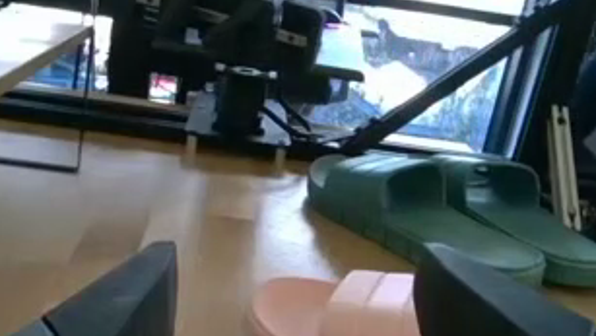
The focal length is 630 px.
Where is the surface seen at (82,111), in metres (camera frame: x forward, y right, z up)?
(0.765, -0.271, 0.070)

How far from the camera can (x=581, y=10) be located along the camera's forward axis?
0.736 m

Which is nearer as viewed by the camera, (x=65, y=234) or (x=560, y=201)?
(x=65, y=234)

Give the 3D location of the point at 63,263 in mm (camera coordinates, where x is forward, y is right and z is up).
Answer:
(472, -182, -74)

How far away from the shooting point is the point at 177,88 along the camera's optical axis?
1062 millimetres

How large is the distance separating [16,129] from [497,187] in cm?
55.0

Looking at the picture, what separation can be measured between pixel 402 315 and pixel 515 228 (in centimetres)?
29.9

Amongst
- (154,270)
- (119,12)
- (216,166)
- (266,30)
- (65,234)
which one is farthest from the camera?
(119,12)

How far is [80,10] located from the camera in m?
1.052

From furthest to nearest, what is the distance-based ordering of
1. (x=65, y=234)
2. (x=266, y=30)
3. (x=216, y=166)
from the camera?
(x=216, y=166)
(x=266, y=30)
(x=65, y=234)

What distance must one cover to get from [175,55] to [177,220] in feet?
1.707

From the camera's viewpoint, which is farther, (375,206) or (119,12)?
(119,12)

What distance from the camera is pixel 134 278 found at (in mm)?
85

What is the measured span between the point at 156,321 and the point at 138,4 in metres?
0.975

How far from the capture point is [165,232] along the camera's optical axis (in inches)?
21.74

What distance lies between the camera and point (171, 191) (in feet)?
2.096

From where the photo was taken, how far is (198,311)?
0.443 metres

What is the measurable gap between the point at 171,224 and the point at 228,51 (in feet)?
0.546

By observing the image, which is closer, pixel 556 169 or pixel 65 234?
pixel 65 234

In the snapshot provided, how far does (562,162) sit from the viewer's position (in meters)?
0.747

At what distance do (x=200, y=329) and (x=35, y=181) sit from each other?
279 millimetres

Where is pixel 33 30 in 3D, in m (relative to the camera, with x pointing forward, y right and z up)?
(0.529, -0.232, 0.121)

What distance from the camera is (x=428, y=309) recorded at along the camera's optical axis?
10.1 centimetres
